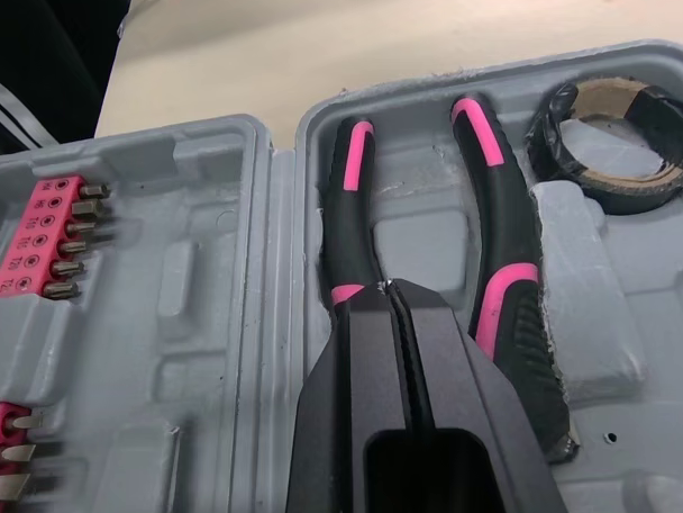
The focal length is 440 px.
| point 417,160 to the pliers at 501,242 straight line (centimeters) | 5.3 |
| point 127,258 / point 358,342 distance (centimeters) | 10.3 |
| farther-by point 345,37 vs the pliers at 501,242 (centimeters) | 9.2 |
